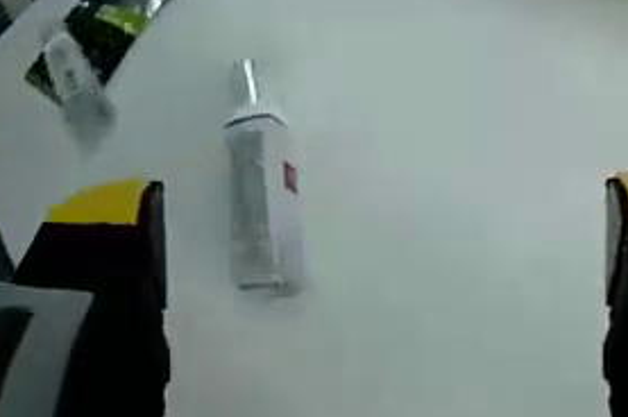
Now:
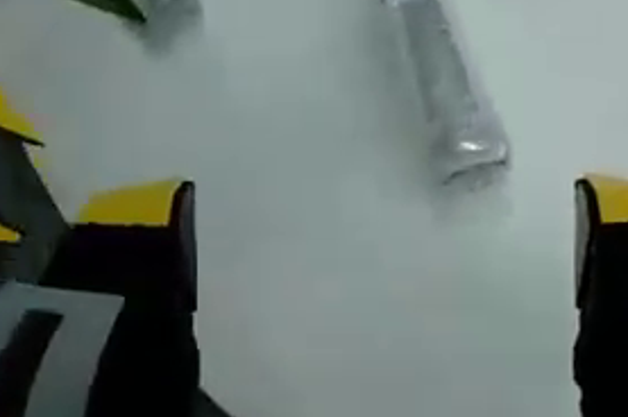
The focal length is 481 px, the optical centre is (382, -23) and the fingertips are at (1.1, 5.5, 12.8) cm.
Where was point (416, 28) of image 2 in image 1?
[241, 161]
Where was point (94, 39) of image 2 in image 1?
[42, 129]
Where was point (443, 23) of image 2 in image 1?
[260, 159]
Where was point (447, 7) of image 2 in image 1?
[272, 142]
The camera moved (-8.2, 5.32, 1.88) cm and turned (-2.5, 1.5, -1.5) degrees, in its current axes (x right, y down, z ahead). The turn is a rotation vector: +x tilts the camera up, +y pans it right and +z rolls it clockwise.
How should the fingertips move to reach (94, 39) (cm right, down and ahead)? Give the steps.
Same point in image 1: (42, 129)
Lens distortion: too large to triangulate
Depth ≈ 25.3 cm
Right of the camera ≈ -17.5 cm
Down from the camera ≈ 3.8 cm
From the fingertips = (right, down, depth) - fingertips = (-17.5, 3.8, 25.3) - (1.1, 5.5, 12.8) = (-18.6, -1.7, 12.5) cm
Between the fingers? no
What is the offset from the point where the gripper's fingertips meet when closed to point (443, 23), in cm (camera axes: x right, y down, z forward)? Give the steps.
Same point in image 1: (260, 159)
Lens distortion: large, but it mostly cancels out here
With the camera's turn undone = (260, 159) rotated by (2.5, -1.5, 1.5) degrees = (244, 133)
Parallax in x = 244 - 443 = -199 px
Pixels from centre = 244 - 382 = -138 px
Depth = (focal length · move right - pixels from centre · move ahead) / parallax = (481 · (-8.2) - (-138) · 1.88) / (-199) = (-3944.2 - (-259.44)) / (-199) = -3684.76 / (-199) = 18.5 cm
Right of the camera = (x - centre x) · depth / focal length = (443 - 382) · 18.5 / 481 = 2.3 cm
Down from the camera = (y - centre y) · depth / focal length = (23 - (-23)) · 18.5 / 481 = 1.8 cm
From the fingertips = (right, down, depth) - fingertips = (2.3, 1.8, 18.5) - (1.1, 5.5, 12.8) = (1.2, -3.7, 5.7) cm
Between the fingers? no
